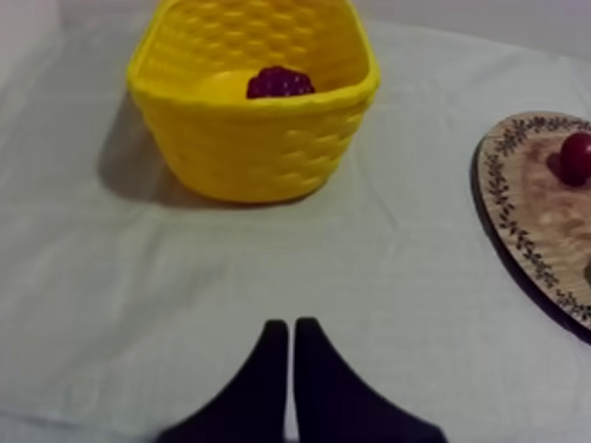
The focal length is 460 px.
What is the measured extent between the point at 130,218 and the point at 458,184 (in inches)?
11.73

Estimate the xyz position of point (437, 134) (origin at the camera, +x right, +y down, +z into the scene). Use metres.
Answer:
(0.150, -0.091, 0.460)

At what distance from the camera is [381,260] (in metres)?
0.35

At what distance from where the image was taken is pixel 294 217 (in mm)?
378

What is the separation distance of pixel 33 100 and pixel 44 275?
11.19 inches

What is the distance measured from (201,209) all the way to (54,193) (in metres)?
0.15

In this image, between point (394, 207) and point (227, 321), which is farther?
point (394, 207)

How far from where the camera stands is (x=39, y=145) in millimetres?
432

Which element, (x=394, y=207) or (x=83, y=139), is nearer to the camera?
(x=394, y=207)

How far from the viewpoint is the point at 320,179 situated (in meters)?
0.38

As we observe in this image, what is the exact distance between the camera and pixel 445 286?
334 mm

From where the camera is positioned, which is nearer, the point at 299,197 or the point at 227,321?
the point at 227,321

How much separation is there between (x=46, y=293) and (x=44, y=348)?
0.160ft

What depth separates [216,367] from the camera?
287 mm

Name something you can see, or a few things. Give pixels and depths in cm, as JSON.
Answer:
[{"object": "yellow basket", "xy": [238, 154], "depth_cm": 32.3}]

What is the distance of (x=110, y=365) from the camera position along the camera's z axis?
0.28 metres

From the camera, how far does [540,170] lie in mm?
426

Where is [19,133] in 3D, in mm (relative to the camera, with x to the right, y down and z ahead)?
(-314, -101, 445)
